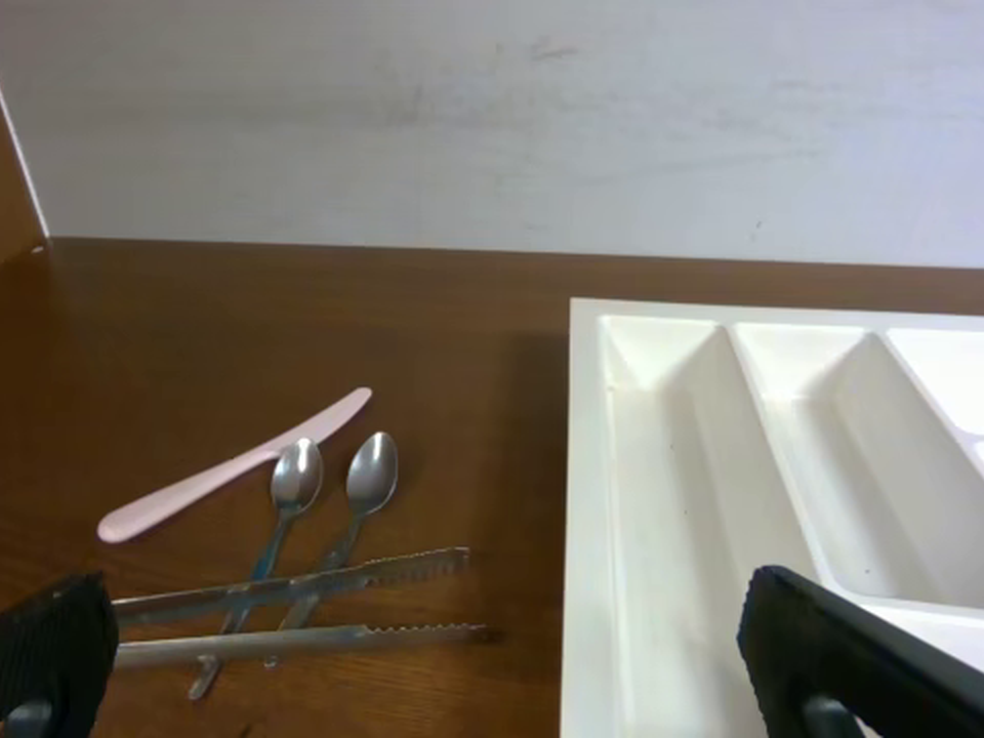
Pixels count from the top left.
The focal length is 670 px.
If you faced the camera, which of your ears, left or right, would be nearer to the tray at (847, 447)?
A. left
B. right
A. left
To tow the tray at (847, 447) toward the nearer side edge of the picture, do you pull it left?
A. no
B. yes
A. no
